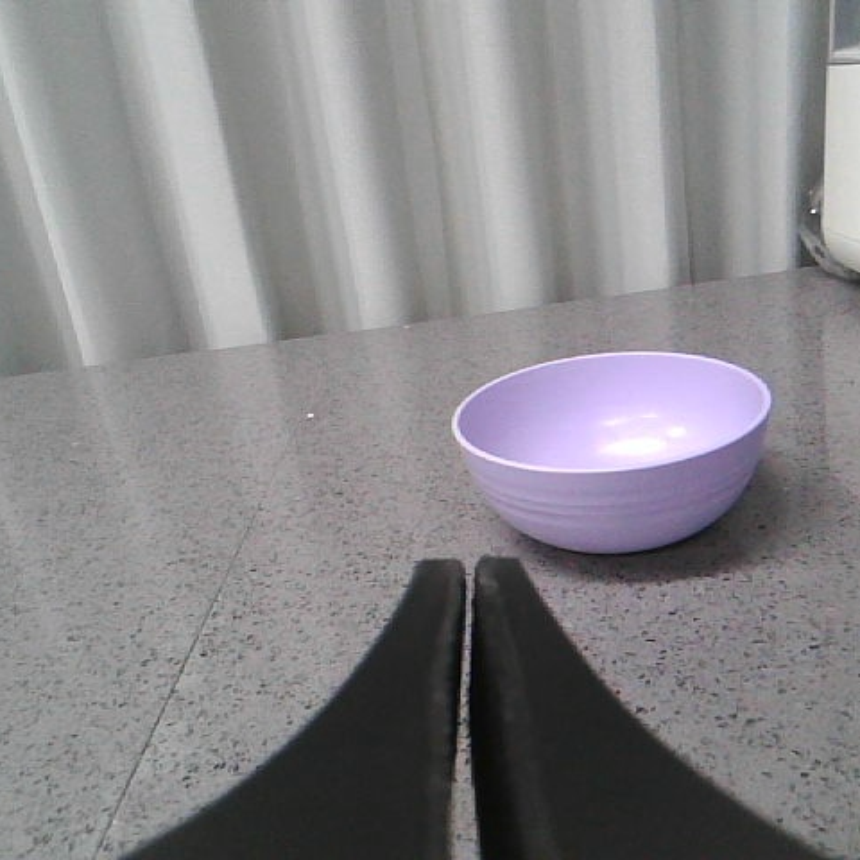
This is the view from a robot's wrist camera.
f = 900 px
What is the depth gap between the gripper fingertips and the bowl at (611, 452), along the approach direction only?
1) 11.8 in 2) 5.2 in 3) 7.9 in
1) 11.8 in
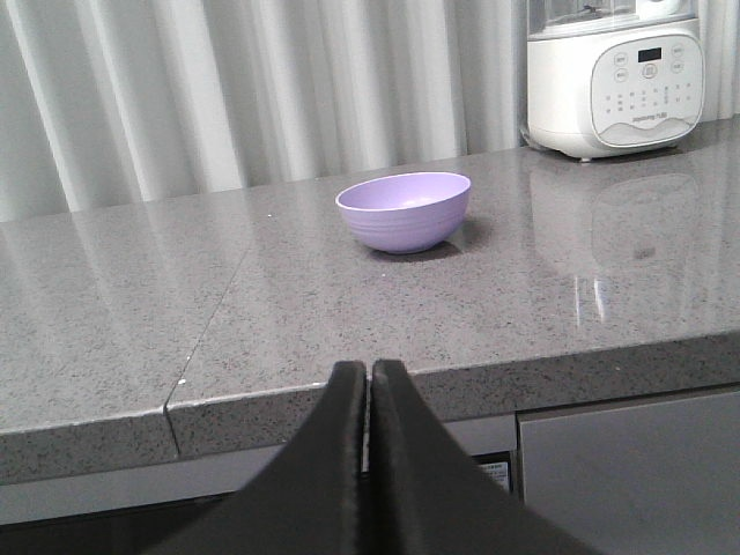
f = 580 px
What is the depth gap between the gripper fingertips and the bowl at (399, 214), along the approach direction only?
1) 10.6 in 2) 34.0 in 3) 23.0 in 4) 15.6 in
4) 15.6 in
